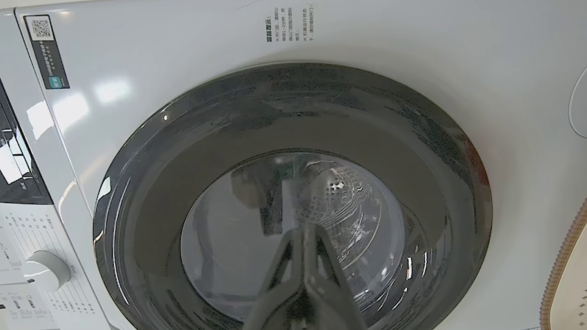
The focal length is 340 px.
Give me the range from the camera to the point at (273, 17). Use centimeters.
30.3 cm
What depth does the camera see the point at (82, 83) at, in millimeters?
331 mm
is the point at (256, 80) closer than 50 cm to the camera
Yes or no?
Yes
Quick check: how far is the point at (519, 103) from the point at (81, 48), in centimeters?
43.1 cm
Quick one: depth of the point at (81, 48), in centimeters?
31.4 cm
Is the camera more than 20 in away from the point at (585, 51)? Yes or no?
No
